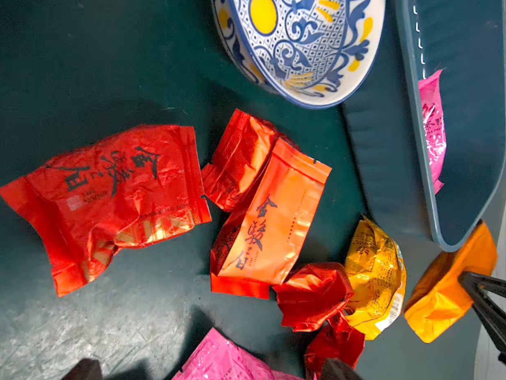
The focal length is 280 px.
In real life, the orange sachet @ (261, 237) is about 3.9 in long.
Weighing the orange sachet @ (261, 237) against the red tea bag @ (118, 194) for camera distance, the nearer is the red tea bag.
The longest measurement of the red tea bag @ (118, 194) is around 3.3 in.
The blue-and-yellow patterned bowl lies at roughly 7.4 in from the camera.
